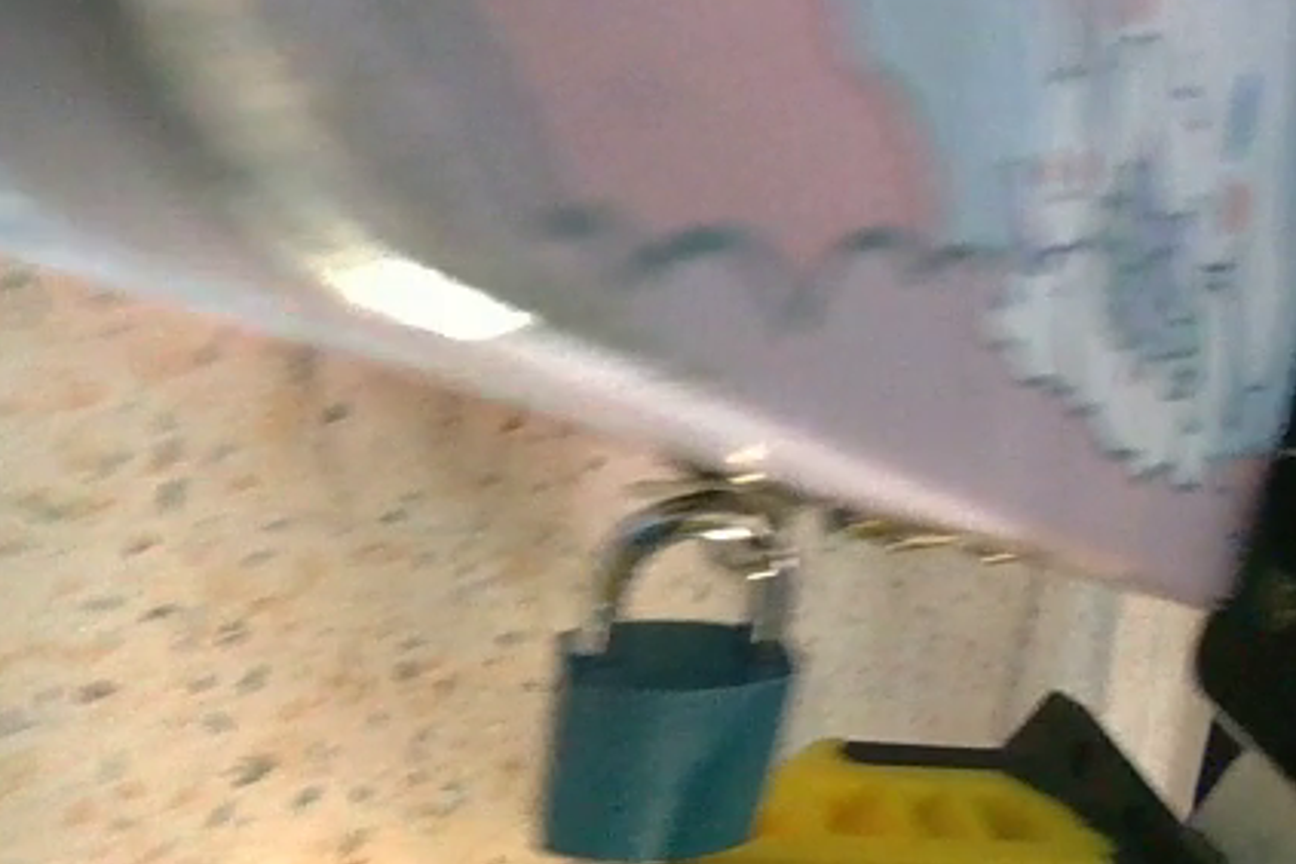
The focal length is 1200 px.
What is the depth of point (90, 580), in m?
0.104
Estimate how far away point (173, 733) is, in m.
0.114
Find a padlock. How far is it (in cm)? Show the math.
Location: (669, 709)
Edges: (562, 664), (788, 688)
Apparent size = √((788 - 562)² + (688 - 664)²) = 227 px
True size ≈ 2.3 cm
Depth = focal length × true size / apparent size = 1200 × 2.3 / 227 = 12.2 cm
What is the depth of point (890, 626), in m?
0.253
